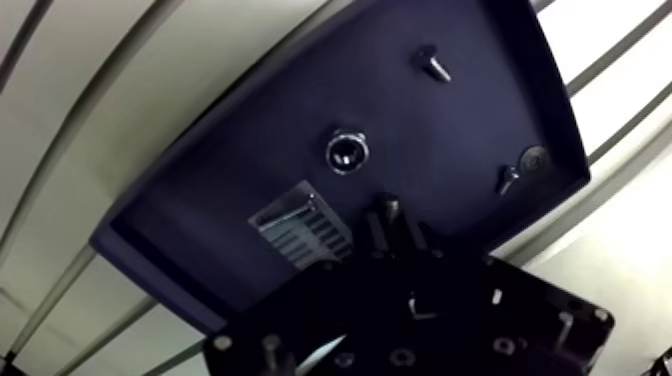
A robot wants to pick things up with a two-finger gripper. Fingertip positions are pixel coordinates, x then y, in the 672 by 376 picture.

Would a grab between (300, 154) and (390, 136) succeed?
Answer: Yes

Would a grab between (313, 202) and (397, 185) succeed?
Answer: No

